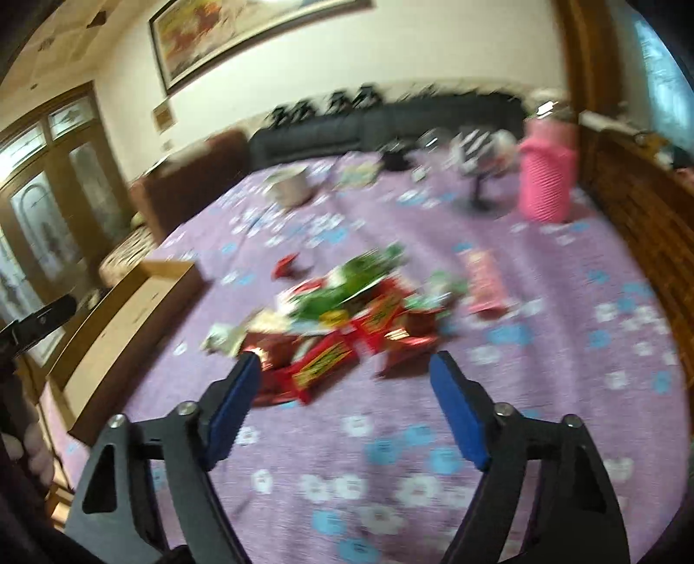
Q1. Not the pixel distance, the real one: how far is the spot at pixel (542, 347) from point (234, 386)? Tell me briefly.
A1. 21.7 centimeters or so.

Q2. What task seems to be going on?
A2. The gripper seems to be about to pick up wrapped snacks from the table, perhaps to put them in the box.

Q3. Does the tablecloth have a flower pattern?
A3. Yes, it does.

Q4. At what distance from the camera does the spot at pixel (542, 347) appear? Tell me briefly.
A4. I'd estimate 16.9 centimeters.

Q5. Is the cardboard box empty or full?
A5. The cardboard box looks empty.

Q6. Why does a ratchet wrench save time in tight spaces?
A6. It can turn a fastener with short back-and-forth swings without being lifted off and reset.

